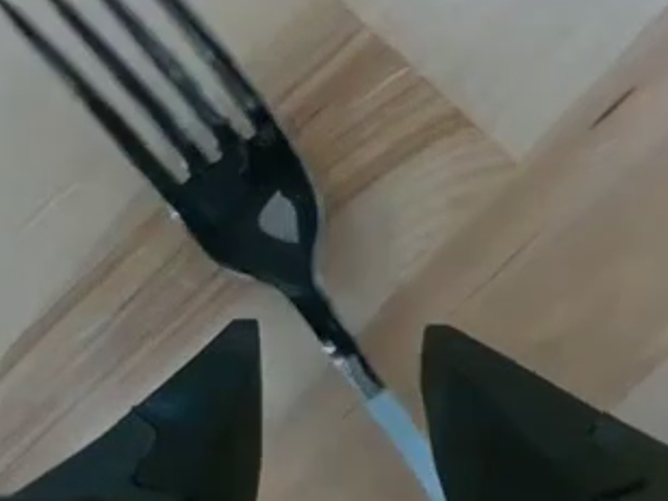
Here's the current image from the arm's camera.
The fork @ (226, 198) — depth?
113 millimeters.

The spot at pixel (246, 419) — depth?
83 millimeters.

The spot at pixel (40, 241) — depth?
115 millimeters.

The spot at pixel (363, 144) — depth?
114 millimeters.

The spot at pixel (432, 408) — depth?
101 millimeters.

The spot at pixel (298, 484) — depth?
131 millimeters.

